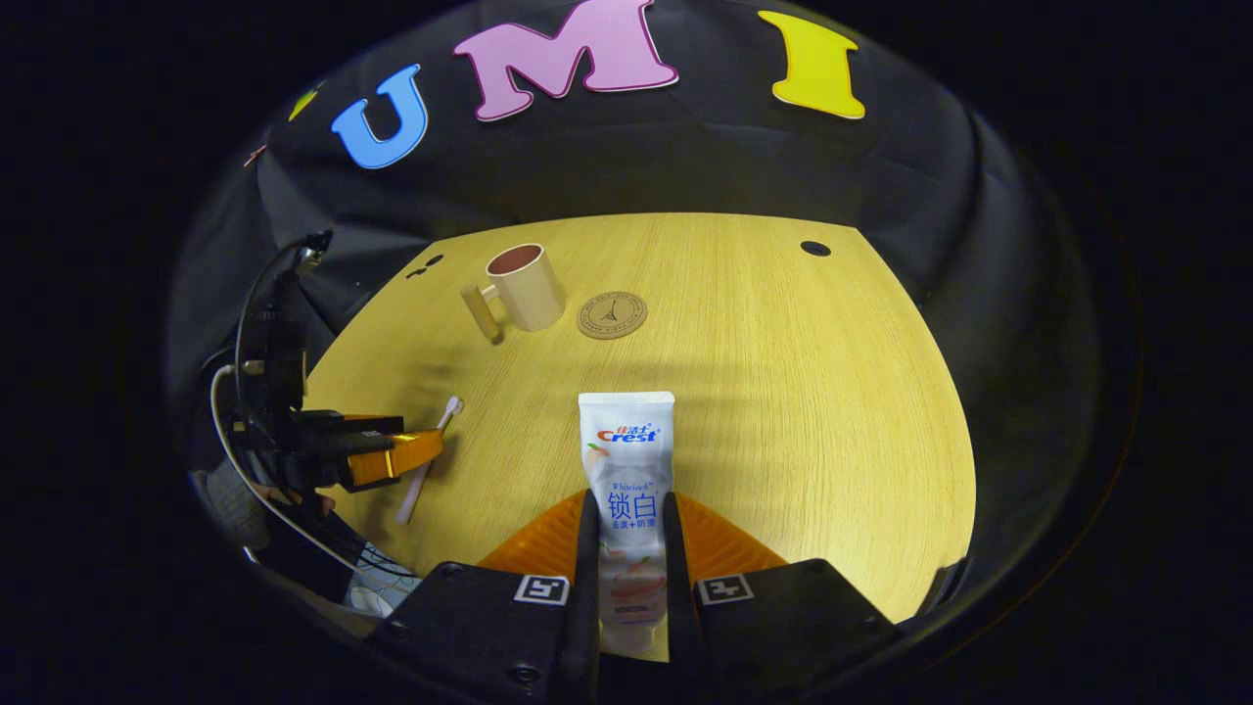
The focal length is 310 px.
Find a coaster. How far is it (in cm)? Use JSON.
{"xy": [612, 314], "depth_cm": 40.6}
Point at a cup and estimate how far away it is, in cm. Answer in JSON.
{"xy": [525, 284], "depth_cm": 35.6}
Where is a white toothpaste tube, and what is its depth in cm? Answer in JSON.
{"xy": [626, 470], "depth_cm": 13.2}
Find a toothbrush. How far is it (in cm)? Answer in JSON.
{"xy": [411, 497], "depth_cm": 25.7}
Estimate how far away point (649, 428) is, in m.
0.136
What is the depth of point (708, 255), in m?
0.484
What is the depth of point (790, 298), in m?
0.386
